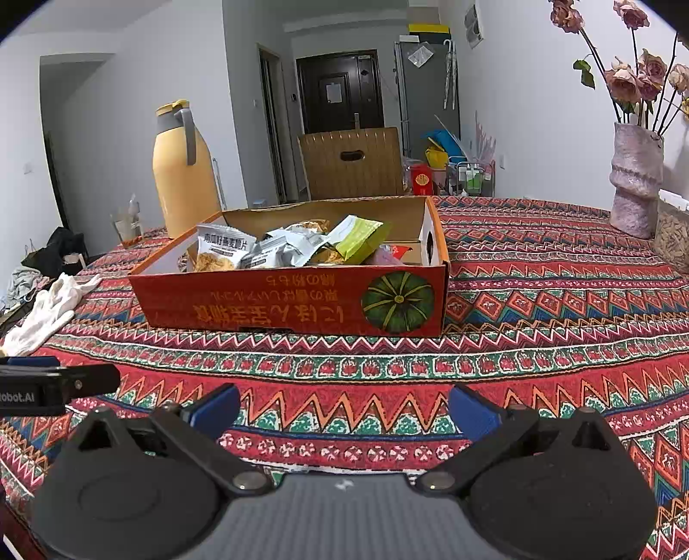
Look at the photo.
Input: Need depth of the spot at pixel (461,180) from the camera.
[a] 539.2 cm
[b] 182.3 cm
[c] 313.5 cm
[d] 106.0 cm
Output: b
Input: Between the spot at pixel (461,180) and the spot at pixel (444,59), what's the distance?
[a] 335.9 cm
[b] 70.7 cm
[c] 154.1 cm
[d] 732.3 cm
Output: c
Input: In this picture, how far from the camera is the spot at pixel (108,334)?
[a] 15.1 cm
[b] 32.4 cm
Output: b
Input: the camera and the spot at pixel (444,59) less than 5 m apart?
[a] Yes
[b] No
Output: a
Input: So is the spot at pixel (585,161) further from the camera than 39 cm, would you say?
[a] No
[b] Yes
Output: b
